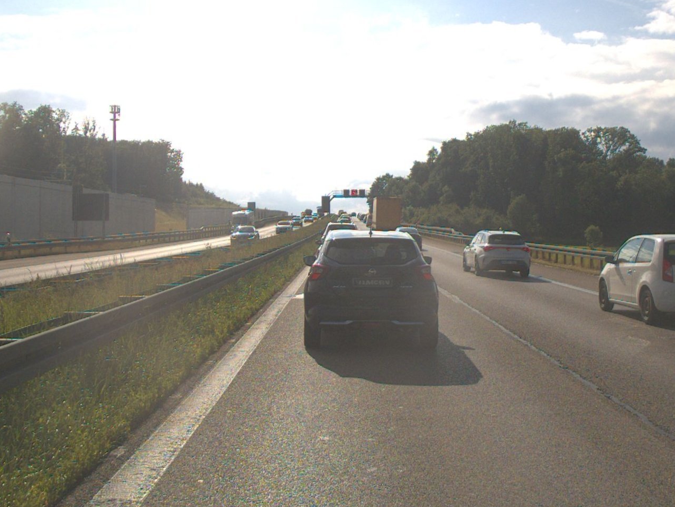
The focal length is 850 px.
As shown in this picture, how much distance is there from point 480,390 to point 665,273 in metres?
6.93

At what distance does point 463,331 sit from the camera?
41.7 feet

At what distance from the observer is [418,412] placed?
23.3 feet

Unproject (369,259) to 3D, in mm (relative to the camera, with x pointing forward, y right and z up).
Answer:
(10663, 398, -73)

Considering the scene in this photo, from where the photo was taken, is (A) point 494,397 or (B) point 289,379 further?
(B) point 289,379

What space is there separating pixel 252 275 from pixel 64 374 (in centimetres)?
1298

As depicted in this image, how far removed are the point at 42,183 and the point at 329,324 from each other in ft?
210

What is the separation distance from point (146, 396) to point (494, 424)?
9.47 ft

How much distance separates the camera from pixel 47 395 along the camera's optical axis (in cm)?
594

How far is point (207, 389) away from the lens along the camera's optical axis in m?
8.18

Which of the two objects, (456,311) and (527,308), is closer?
(456,311)

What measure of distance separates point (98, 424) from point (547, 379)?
4.60 meters

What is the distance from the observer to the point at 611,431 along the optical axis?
21.4 ft

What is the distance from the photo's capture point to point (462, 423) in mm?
6784

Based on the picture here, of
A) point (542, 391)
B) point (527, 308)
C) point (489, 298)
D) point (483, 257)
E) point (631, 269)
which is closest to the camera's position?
point (542, 391)

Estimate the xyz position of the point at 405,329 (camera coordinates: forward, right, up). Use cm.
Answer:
(1062, 84, -90)

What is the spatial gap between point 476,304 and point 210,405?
10.7m

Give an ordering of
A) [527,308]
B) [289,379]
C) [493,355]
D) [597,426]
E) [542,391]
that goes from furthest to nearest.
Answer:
[527,308] → [493,355] → [289,379] → [542,391] → [597,426]

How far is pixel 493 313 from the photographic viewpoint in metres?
15.6

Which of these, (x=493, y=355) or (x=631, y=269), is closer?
(x=493, y=355)

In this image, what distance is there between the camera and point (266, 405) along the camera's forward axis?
7476 mm

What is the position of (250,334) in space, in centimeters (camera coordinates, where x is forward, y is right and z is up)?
(1223, -124, -110)

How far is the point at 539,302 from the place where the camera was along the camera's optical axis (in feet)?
58.7
